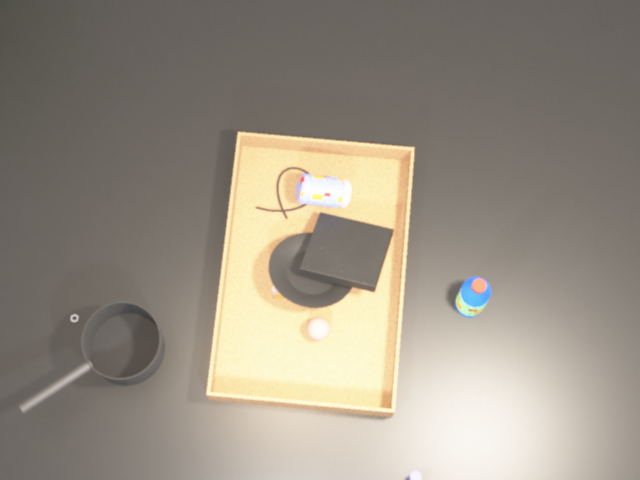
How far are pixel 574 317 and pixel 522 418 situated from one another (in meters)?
0.26

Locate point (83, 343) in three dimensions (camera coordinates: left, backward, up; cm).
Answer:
(50.6, -257.1, -22.1)

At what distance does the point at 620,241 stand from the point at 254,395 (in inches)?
35.38

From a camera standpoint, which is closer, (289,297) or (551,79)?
(289,297)

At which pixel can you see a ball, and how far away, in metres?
(318,328), 2.616 metres

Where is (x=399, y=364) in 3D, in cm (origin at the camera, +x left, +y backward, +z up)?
(-17.5, -265.2, -27.4)

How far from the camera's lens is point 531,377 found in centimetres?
264.5

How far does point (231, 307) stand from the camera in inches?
105.60

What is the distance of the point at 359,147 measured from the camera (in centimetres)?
272.9

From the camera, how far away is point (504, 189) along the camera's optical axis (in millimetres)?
2768

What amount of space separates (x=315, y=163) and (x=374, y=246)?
0.867 ft

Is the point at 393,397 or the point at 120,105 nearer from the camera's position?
the point at 393,397

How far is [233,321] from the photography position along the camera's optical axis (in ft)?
8.77

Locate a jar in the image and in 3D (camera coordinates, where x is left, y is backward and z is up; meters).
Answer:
(322,190), at (-0.006, -2.678, 0.110)

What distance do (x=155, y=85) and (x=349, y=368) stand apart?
2.664 feet

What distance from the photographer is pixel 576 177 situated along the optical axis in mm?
2777

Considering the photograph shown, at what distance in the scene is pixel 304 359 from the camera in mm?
2650

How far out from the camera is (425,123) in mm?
2812

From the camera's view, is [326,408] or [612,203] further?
[612,203]
